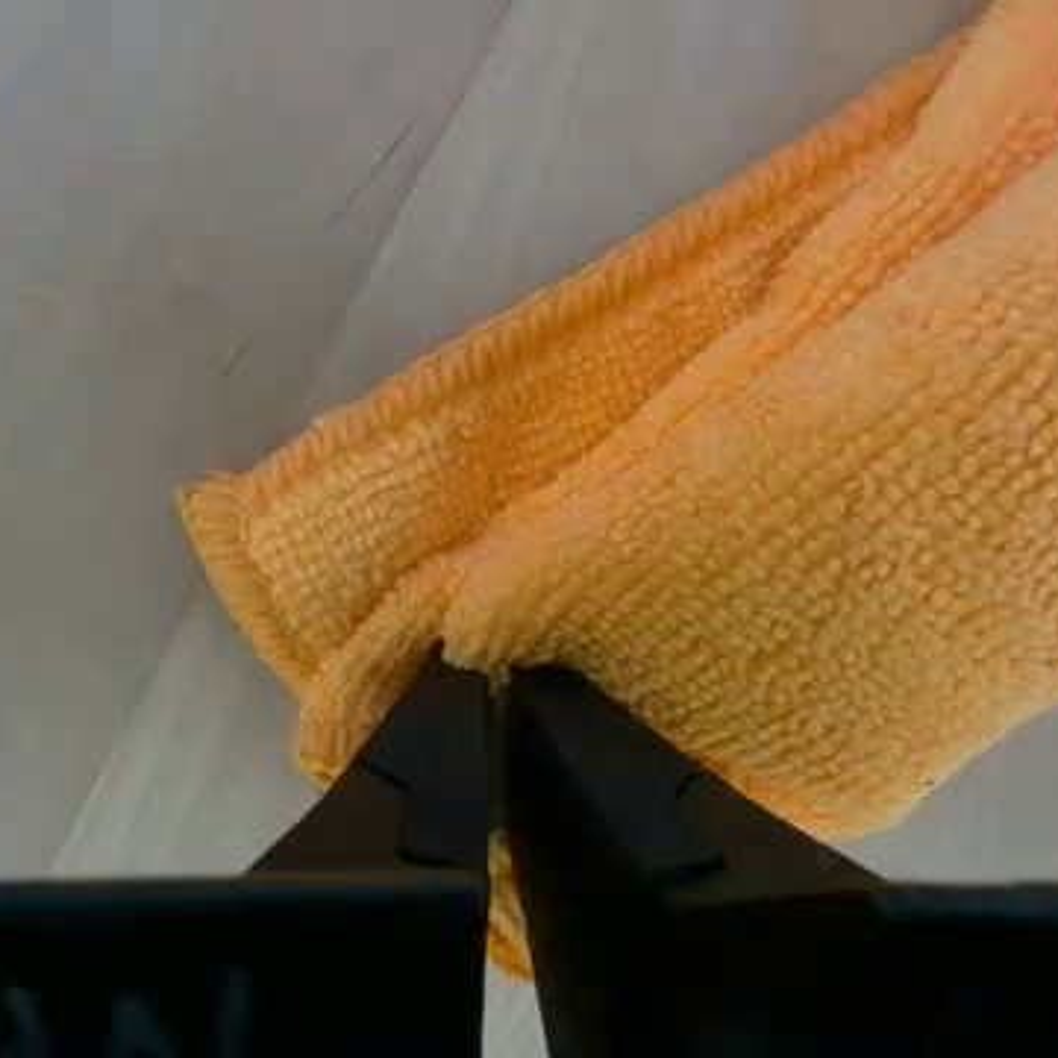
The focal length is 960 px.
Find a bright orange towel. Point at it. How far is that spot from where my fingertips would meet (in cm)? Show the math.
Where the fingertips would meet: at (490, 706), depth ≈ 11.0 cm
Bright orange towel: at (859, 465), depth ≈ 9.0 cm
Ahead = object depth - fingertip depth = 9.0 - 11.0 = -2.0 cm
Right of the fingertips ≈ 3.3 cm
Down from the fingertips ≈ -2.6 cm
Total distance = √(ahead² + right² + down²) = √((-2.0)² + 3.3² + (-2.6)²) = 4.7 cm
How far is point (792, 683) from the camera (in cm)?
9.6
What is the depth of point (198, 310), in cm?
9.2
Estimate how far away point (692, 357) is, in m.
0.10
